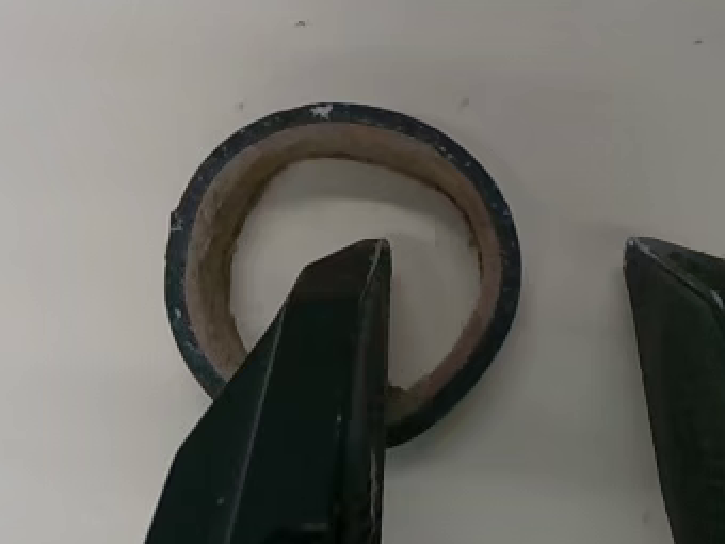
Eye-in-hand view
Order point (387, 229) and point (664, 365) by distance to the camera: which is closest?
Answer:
Point (664, 365).
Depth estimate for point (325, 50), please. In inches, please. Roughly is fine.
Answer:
About 4 inches.
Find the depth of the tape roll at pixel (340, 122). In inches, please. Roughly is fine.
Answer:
About 4 inches.
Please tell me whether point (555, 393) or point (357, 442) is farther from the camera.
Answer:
Point (555, 393).
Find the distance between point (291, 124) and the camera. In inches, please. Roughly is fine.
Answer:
About 4 inches.
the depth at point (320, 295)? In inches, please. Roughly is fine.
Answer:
About 3 inches.
